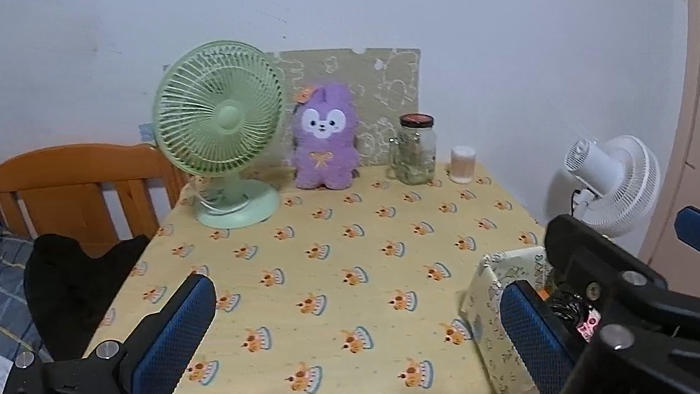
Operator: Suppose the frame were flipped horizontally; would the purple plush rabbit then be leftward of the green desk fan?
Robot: yes
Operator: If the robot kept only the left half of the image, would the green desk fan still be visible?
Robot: yes
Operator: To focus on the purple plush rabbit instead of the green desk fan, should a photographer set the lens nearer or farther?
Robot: farther
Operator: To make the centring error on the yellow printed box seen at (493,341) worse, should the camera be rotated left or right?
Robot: left
